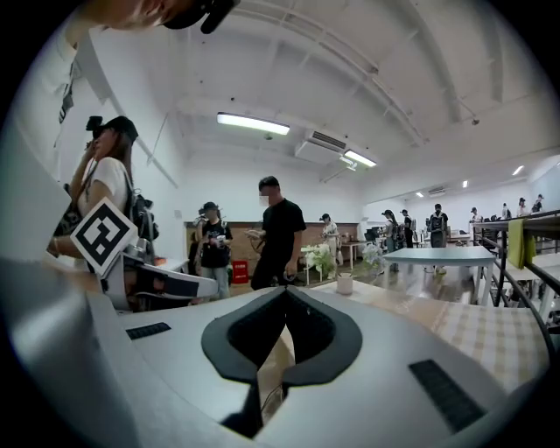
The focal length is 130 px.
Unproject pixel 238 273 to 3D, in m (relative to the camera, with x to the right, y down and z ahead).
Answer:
(-1.078, 1.151, 2.850)

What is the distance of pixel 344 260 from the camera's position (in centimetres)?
414.7

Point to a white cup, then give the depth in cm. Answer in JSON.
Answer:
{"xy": [344, 284], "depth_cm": 60.2}

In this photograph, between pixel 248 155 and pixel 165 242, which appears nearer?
pixel 165 242

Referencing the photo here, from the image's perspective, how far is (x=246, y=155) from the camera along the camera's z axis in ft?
10.48

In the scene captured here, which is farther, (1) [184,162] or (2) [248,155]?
(2) [248,155]

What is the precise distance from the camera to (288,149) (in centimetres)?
313.0

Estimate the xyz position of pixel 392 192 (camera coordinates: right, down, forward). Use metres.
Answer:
(3.539, -1.014, 3.612)

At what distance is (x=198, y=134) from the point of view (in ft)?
7.44

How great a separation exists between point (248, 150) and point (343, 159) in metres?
2.33

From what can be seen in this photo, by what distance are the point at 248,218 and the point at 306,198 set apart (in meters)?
1.83

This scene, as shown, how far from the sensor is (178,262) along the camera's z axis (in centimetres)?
130.5

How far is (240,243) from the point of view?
3116 millimetres

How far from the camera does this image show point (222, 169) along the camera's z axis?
298.5 cm

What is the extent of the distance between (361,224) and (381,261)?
15.818 ft

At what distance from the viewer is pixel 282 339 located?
324mm

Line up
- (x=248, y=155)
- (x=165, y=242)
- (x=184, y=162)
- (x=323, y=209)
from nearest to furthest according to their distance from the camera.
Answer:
(x=165, y=242), (x=184, y=162), (x=248, y=155), (x=323, y=209)

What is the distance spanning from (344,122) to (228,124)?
2470 millimetres
